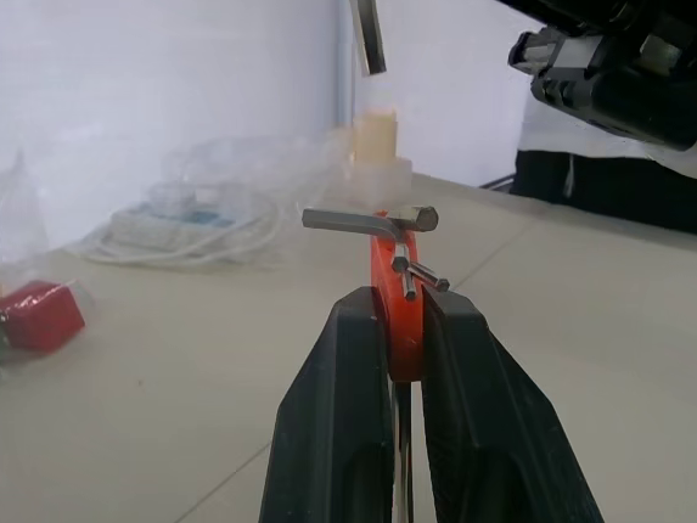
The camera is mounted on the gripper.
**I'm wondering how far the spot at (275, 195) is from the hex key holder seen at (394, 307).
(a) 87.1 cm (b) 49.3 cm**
b

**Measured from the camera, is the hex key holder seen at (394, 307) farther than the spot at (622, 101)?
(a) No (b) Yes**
a

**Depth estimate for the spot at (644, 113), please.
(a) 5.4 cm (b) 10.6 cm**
b

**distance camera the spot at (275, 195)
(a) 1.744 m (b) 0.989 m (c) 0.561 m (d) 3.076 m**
c

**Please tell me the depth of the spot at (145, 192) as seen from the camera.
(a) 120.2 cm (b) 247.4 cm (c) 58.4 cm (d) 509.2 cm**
c

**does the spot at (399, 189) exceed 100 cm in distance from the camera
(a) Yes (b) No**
b

